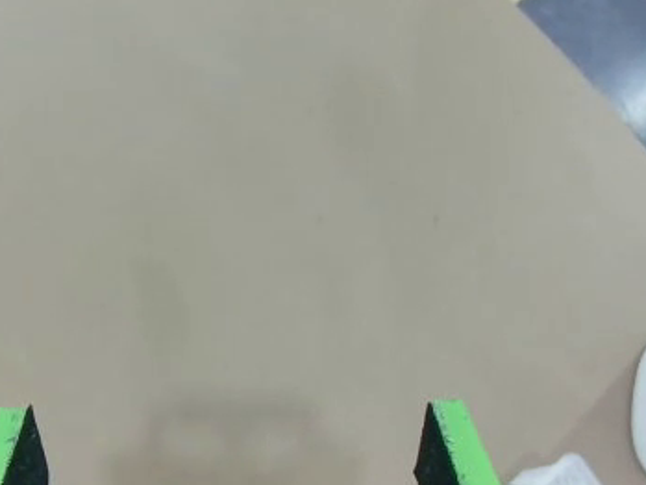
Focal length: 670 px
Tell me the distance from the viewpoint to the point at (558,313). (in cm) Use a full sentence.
The point at (558,313) has a depth from the camera of 49.7 centimetres.
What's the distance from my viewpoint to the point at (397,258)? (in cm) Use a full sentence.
The scene depth at the point at (397,258) is 49.1 centimetres.
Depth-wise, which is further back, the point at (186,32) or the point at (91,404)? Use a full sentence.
Of the two, the point at (186,32) and the point at (91,404), the farther is the point at (186,32).
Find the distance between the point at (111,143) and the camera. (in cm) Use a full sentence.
The point at (111,143) lies at roughly 48.6 centimetres from the camera.
